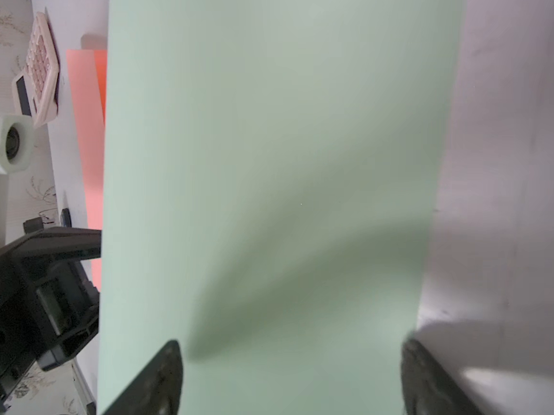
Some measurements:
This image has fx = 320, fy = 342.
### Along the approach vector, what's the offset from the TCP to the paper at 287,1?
1 inch

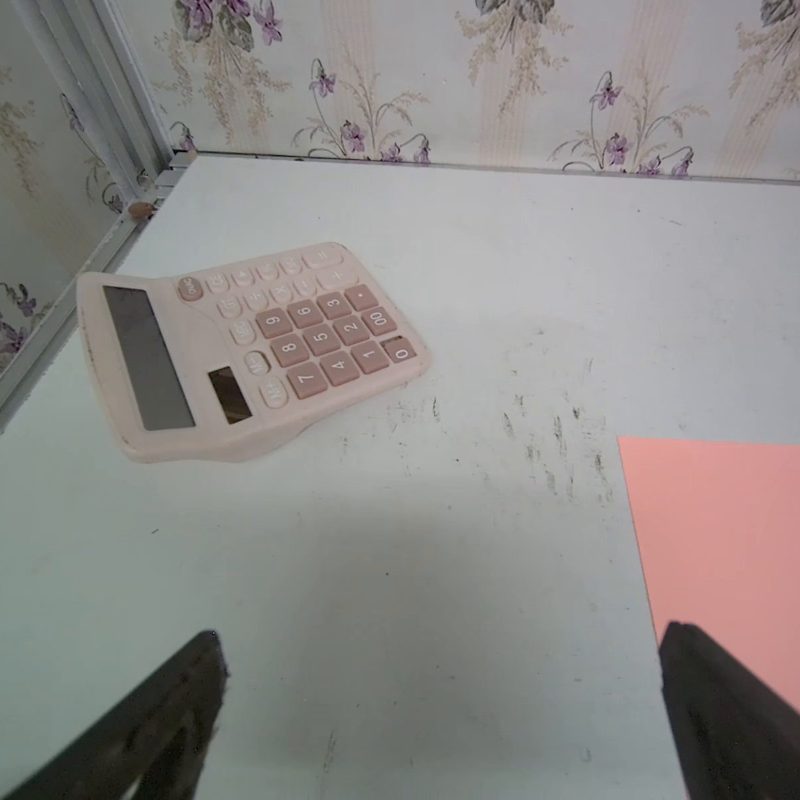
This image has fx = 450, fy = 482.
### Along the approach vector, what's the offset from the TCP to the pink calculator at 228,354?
6 inches

